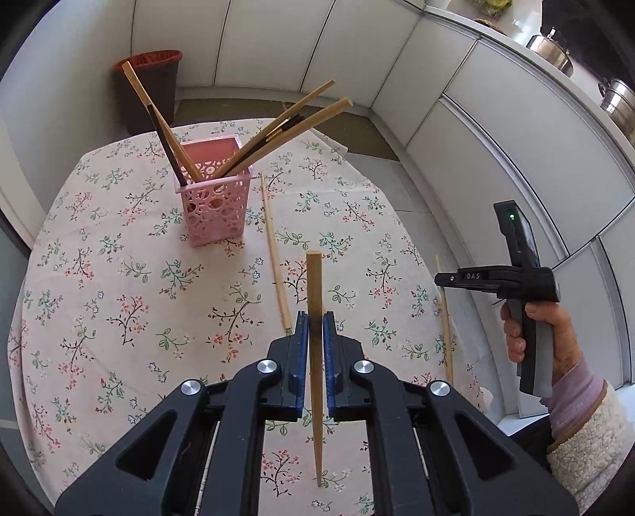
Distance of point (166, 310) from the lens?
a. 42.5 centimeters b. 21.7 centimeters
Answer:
b
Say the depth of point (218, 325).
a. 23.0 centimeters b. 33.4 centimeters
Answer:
a
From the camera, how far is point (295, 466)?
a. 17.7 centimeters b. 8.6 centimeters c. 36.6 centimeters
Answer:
a
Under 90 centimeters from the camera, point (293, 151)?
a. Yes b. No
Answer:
a
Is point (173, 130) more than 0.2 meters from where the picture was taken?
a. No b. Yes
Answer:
b
